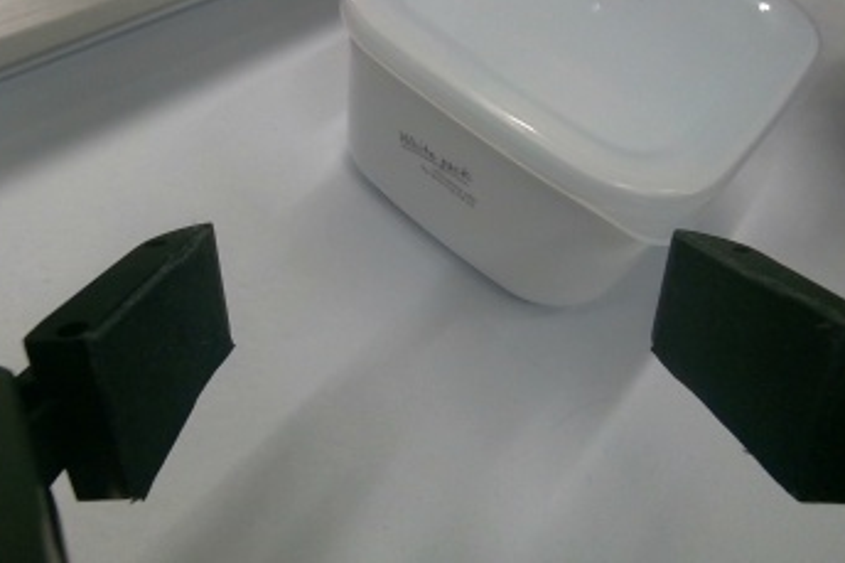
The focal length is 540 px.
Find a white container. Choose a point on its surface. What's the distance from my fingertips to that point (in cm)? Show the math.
Where the fingertips would meet: at (453, 277), depth ~ 11.2 cm
White container: at (610, 146), depth ~ 12.0 cm
Forward = object depth - fingertip depth = 12.0 - 11.2 = 0.8 cm
Right of the fingertips ~ 3.6 cm
Down from the fingertips ~ -2.9 cm
Straight-line distance = sqrt(forward**2 + right**2 + down**2) = sqrt(0.8**2 + 3.6**2 + (-2.9)**2) = 4.7 cm
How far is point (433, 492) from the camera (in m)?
0.136
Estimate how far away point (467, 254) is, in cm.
17.1
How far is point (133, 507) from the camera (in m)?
0.125
